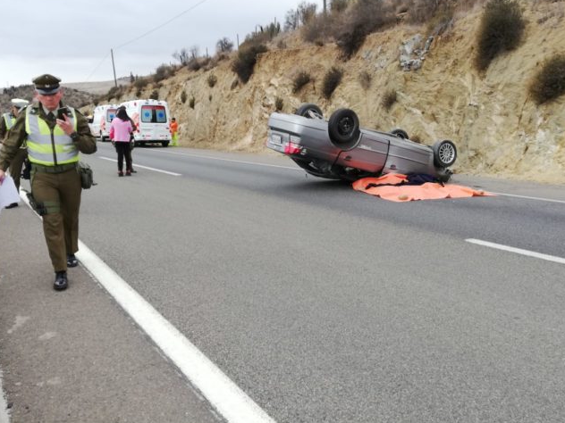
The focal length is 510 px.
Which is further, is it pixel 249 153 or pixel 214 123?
pixel 214 123

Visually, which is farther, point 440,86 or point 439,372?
point 440,86

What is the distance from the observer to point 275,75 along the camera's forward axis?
27.5 m

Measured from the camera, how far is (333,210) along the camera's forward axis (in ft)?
26.9

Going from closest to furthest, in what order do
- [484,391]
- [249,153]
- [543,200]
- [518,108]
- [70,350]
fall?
[484,391] < [70,350] < [543,200] < [518,108] < [249,153]

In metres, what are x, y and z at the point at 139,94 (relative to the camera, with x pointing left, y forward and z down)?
(13.83, 48.91, -11.34)

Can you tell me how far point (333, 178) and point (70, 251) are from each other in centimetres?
652

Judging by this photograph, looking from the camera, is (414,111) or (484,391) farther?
(414,111)

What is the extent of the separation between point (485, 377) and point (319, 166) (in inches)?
294

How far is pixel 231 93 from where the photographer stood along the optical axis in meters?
31.4

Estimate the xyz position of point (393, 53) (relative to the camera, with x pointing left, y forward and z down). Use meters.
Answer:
(-4.34, 19.86, -6.16)

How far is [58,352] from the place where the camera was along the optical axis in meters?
3.21

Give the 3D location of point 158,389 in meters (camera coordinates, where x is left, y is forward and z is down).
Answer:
(0.67, 2.77, 0.97)

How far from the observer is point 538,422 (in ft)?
8.09

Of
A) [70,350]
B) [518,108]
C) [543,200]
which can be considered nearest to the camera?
[70,350]

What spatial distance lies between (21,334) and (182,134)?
112 ft

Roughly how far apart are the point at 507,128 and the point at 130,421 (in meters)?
14.5

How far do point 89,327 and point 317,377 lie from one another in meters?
1.73

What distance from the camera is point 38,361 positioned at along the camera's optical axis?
310 cm

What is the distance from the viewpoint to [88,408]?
260 cm

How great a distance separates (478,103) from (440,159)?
19.0ft

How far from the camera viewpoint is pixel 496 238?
6.19 metres

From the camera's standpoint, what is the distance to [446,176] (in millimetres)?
11260
